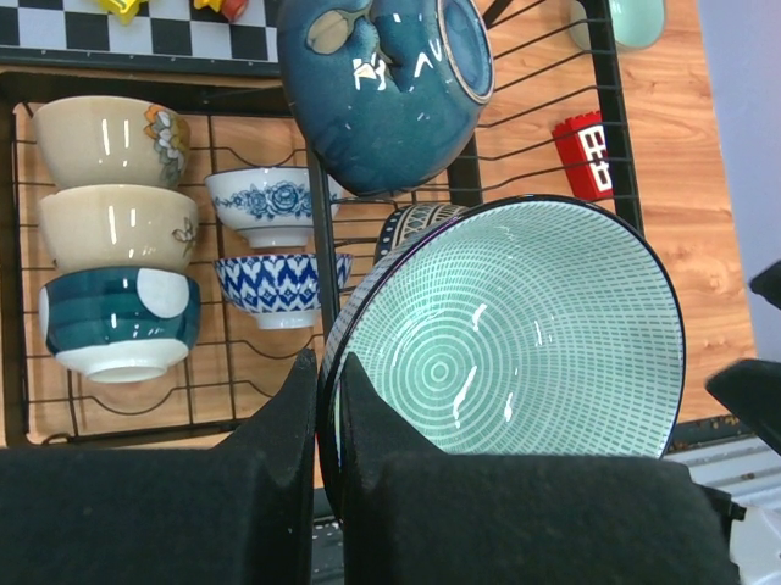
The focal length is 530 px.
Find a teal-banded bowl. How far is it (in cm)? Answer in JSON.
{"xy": [118, 313], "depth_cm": 34.6}
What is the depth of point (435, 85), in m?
0.232
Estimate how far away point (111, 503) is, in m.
0.032
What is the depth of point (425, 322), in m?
0.172
